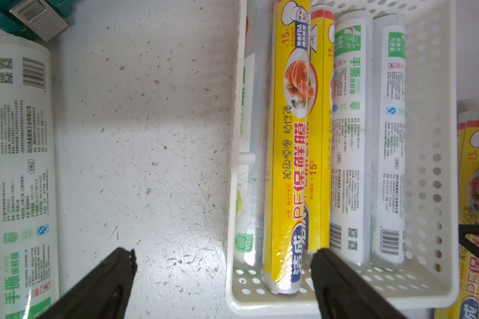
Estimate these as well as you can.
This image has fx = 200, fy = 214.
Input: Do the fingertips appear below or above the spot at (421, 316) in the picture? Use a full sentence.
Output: The fingertips appear above the spot at (421, 316) in the picture.
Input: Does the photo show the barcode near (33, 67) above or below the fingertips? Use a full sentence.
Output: In the photo, the barcode near (33, 67) is above the fingertips.
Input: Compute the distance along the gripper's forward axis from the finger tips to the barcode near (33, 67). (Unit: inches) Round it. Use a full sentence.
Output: Along the tool axis, the barcode near (33, 67) sits beyond the tool tip by 6 in.
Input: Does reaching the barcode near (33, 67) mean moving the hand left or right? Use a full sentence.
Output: To center on the barcode near (33, 67), the arm must translate left.
